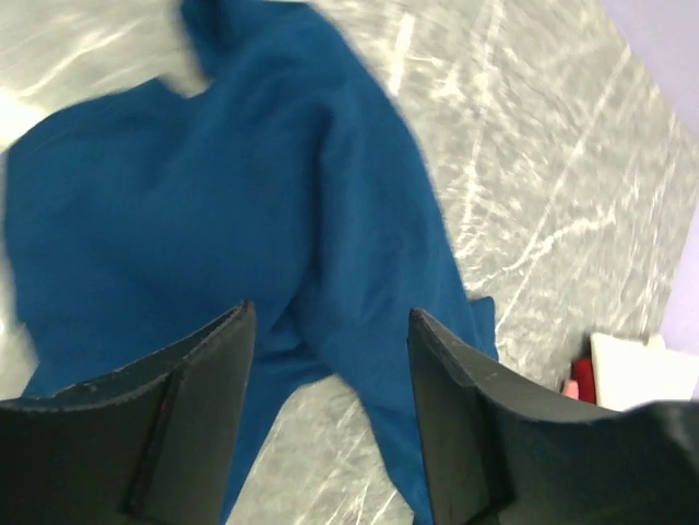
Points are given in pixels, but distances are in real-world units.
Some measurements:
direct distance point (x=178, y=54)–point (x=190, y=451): 24.5 centimetres.
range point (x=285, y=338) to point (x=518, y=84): 33.8 centimetres.
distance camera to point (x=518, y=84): 42.2 centimetres.
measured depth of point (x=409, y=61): 34.7 centimetres.
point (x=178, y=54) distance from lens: 25.6 centimetres.
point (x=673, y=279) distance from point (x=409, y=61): 62.3 centimetres.
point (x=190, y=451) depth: 9.0 centimetres.
